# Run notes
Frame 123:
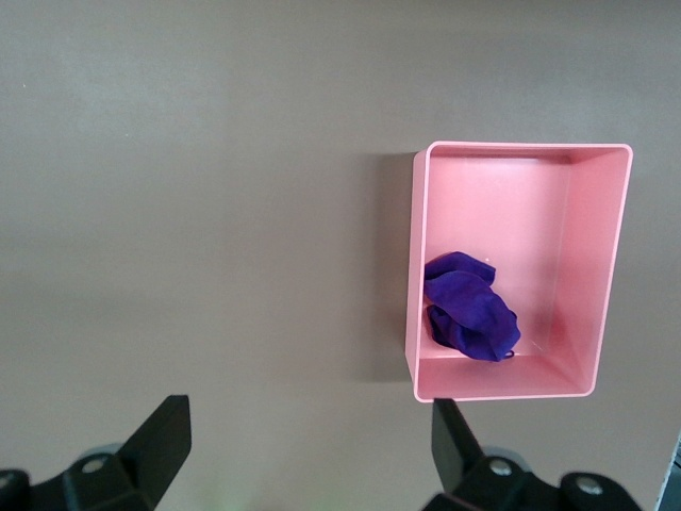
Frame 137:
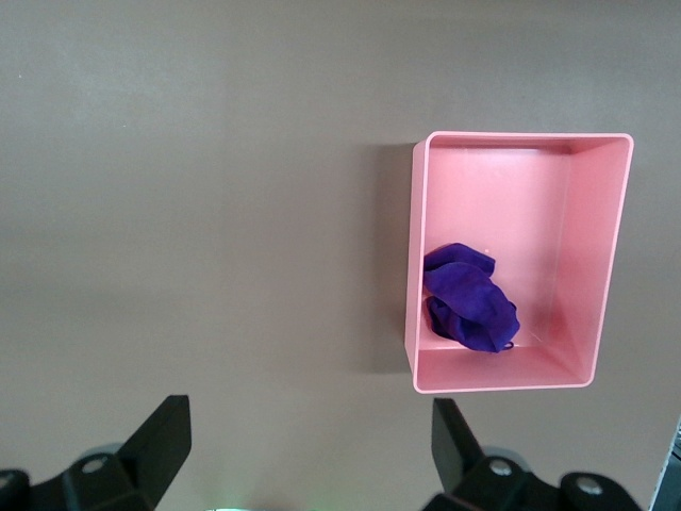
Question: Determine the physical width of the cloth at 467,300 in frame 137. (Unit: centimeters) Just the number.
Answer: 10.5

